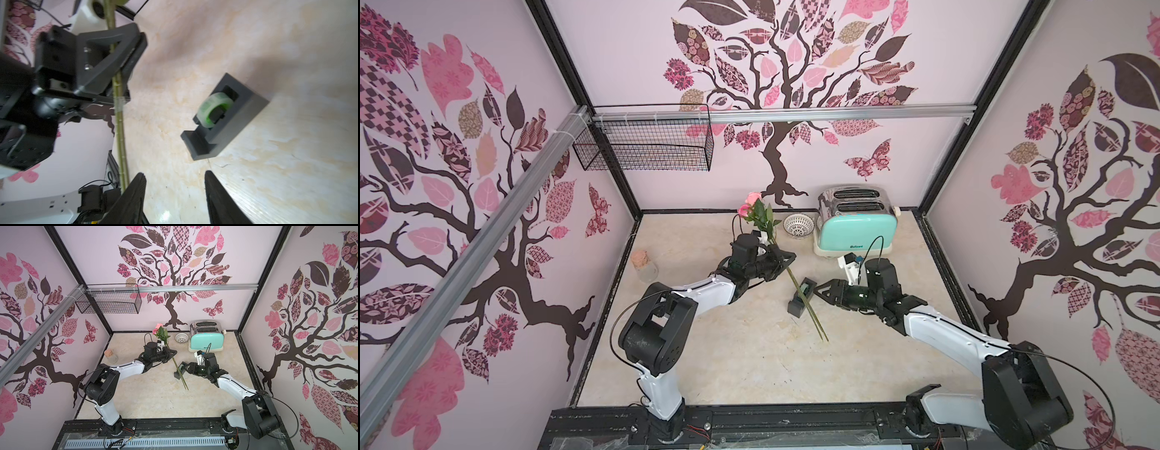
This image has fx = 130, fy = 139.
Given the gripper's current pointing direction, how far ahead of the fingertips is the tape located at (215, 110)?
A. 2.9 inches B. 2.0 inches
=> A
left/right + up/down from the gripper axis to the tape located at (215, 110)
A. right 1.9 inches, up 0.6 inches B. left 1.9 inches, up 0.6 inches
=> A
